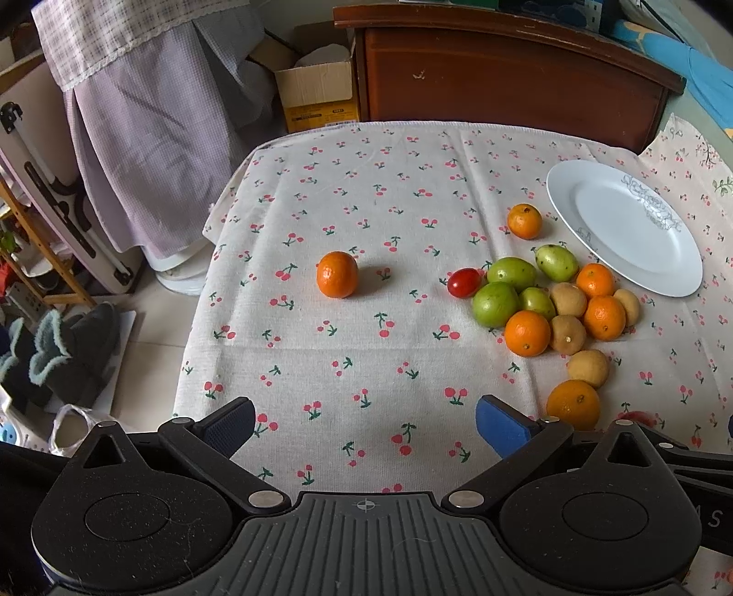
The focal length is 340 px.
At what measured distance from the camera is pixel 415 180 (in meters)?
0.322

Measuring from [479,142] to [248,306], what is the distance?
0.325 m

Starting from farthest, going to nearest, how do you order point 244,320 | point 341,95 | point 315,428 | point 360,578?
point 341,95 > point 244,320 > point 315,428 > point 360,578

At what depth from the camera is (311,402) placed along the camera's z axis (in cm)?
19.9

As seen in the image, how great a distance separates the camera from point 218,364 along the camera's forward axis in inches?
8.43

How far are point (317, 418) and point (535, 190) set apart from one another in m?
0.304

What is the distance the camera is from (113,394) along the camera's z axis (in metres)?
0.535

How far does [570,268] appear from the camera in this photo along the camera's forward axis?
8.88 inches

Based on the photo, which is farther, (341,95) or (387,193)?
(341,95)

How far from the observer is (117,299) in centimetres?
69.6

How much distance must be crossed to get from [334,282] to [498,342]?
0.116 m

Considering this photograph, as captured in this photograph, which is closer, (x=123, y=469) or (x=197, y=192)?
(x=123, y=469)

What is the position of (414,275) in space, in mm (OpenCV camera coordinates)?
(36, -31, 252)

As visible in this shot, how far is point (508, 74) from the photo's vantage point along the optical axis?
319mm

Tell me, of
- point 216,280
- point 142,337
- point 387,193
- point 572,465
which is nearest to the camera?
point 572,465

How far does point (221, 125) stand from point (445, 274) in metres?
0.422

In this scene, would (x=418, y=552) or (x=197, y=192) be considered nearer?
(x=418, y=552)

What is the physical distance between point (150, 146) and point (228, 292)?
14.94 inches

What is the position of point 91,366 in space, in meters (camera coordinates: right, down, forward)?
(-0.562, 0.102, 0.525)

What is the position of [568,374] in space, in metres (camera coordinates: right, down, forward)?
(0.134, 0.038, 0.196)

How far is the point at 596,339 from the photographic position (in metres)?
0.208

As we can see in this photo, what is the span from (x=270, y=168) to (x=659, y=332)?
1.382 feet

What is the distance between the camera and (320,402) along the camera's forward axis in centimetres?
19.9
